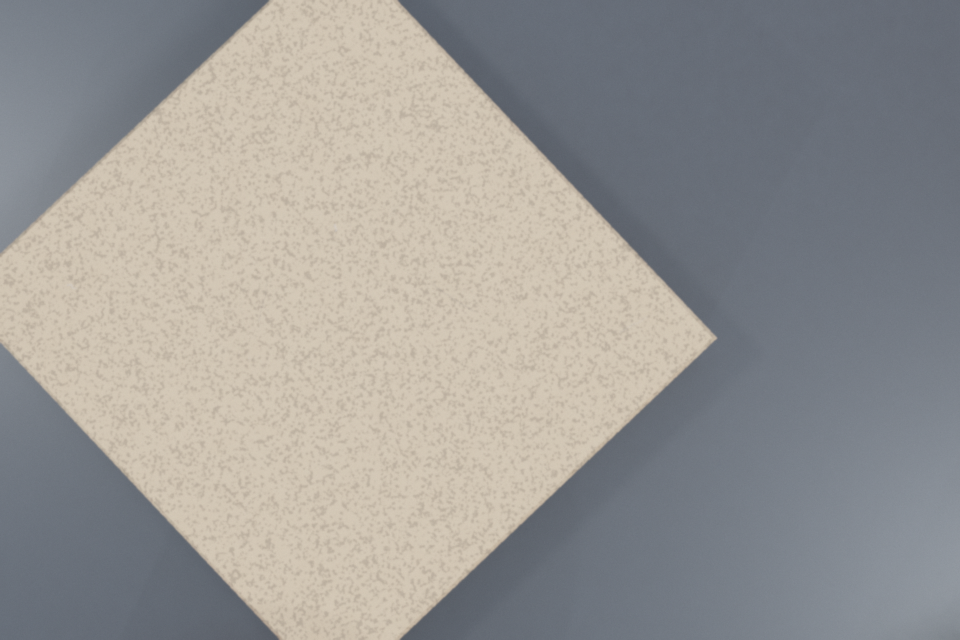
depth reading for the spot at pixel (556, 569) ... 11.4 inches
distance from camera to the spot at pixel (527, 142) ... 10.6 inches
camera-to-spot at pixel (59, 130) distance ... 11.5 inches
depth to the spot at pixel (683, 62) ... 11.5 inches
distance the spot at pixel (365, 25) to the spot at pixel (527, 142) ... 1.6 inches
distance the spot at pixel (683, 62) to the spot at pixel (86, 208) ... 5.3 inches
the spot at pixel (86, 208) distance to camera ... 10.6 inches
